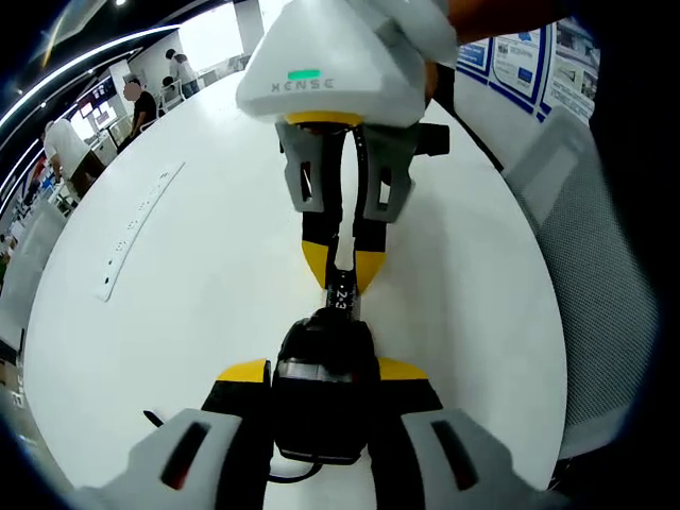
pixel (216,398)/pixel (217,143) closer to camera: Pixel (216,398)
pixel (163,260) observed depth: 22.0 cm
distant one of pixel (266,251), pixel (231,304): Pixel (266,251)
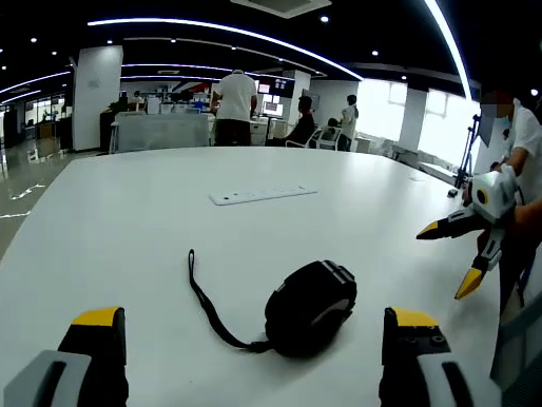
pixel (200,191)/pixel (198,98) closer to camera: Pixel (200,191)
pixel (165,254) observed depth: 27.1 cm
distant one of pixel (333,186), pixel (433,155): Pixel (433,155)
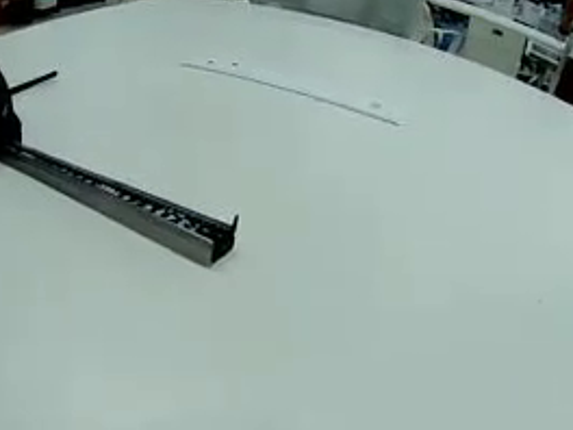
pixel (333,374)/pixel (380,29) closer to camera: Pixel (333,374)
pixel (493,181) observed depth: 45.2 cm
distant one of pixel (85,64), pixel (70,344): Pixel (85,64)
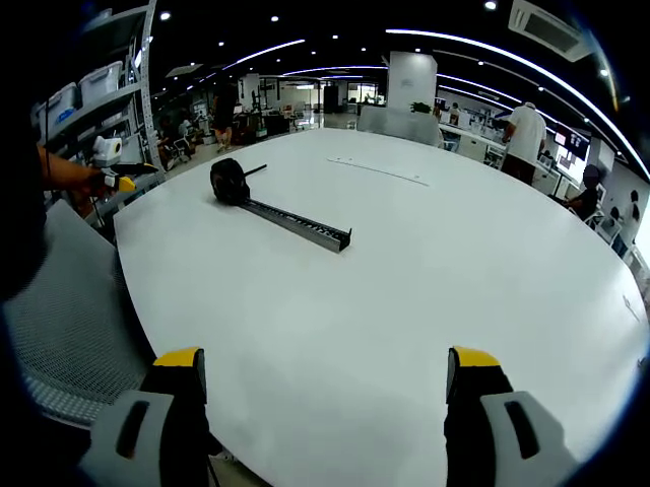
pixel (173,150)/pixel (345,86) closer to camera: Pixel (173,150)
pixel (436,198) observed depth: 41.3 cm
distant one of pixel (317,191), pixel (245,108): Pixel (245,108)
